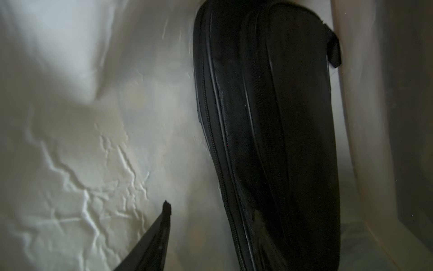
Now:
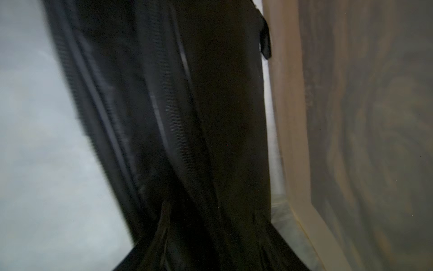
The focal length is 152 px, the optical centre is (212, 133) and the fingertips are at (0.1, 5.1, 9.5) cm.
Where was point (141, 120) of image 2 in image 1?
[236, 112]
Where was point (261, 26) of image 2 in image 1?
[328, 39]
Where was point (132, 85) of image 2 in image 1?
[233, 87]
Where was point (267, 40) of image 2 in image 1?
[337, 49]
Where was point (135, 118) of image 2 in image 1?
[233, 110]
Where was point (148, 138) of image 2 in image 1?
[240, 125]
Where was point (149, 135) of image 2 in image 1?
[241, 123]
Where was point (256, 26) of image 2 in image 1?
[324, 40]
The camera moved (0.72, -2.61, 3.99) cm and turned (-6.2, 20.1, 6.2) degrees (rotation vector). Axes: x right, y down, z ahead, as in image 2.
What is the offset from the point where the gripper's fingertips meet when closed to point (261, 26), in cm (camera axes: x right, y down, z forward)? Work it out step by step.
Same point in image 1: (328, 39)
Lens distortion: small
Without the rotation = (328, 39) rotated by (6.2, -20.1, -6.2) degrees = (254, 25)
Disparity in x = 254 - 261 = -7 px, too small to triangulate
Depth by eye ≈ 22.0 cm
Right of the camera ≈ 7.1 cm
Down from the camera ≈ -14.3 cm
From the fingertips = (right, down, depth) - fingertips = (7.1, -14.3, 22.0) - (0.1, 5.1, 9.5) = (7.0, -19.4, 12.5) cm
Between the fingers? no
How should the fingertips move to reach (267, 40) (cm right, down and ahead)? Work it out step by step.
Same point in image 1: (337, 49)
Lens distortion: small
Without the rotation = (337, 49) rotated by (6.2, -20.1, -6.2) degrees = (261, 35)
Disparity in x = 261 - 267 = -6 px, too small to triangulate
Depth by eye ≈ 23.3 cm
Right of the camera ≈ 8.5 cm
Down from the camera ≈ -13.2 cm
From the fingertips = (right, down, depth) - fingertips = (8.5, -13.2, 23.3) - (0.1, 5.1, 9.5) = (8.4, -18.3, 13.8) cm
Between the fingers? no
